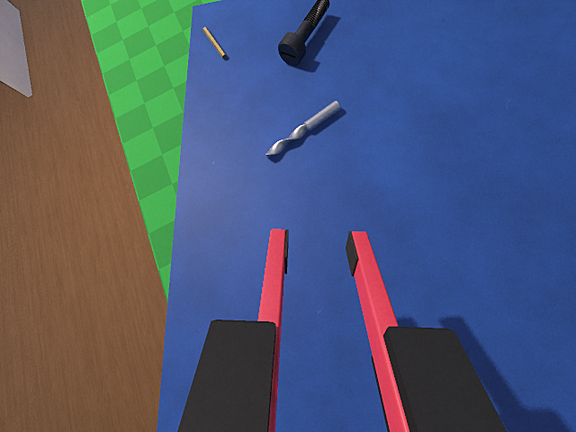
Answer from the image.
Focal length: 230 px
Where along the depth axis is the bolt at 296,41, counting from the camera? It's 195 millimeters away.
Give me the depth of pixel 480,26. Pixel 480,26 sits about 197 millimeters away.
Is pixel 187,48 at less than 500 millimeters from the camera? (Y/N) Y
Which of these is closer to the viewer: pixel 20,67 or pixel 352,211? I'd say pixel 352,211.
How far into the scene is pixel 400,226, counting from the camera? It's 167 millimeters away.
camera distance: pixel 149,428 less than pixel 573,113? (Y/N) N
